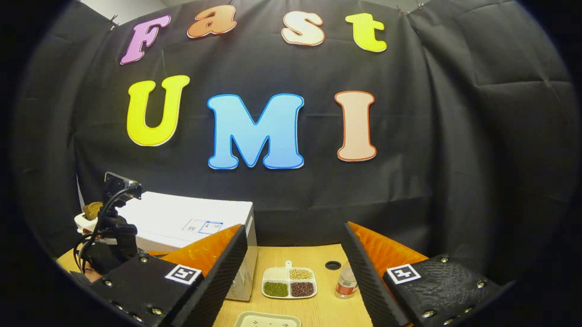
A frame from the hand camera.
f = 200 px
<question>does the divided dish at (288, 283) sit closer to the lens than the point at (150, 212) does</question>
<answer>no</answer>
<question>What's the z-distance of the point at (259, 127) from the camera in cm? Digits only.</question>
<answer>62.2</answer>
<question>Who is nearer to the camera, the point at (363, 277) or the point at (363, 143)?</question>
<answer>point at (363, 277)</answer>
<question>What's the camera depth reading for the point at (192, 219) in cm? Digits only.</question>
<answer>41.4</answer>
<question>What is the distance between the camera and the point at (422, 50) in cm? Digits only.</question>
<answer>59.9</answer>
